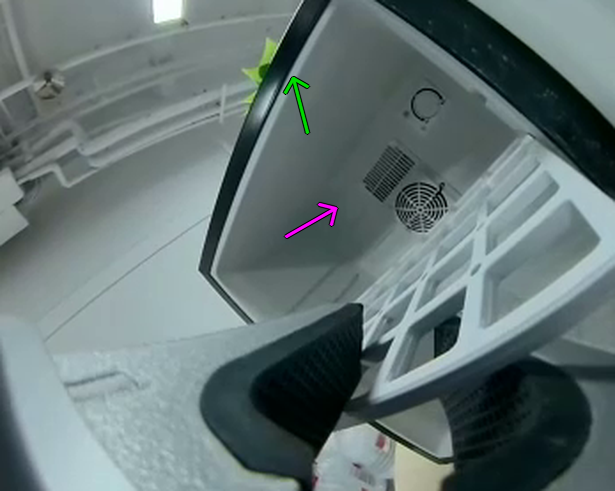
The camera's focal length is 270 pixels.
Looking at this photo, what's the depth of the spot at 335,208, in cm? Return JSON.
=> {"result_cm": 42.1}
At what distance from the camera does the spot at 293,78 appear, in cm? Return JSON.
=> {"result_cm": 20.6}
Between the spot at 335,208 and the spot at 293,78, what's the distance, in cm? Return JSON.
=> {"result_cm": 23.8}
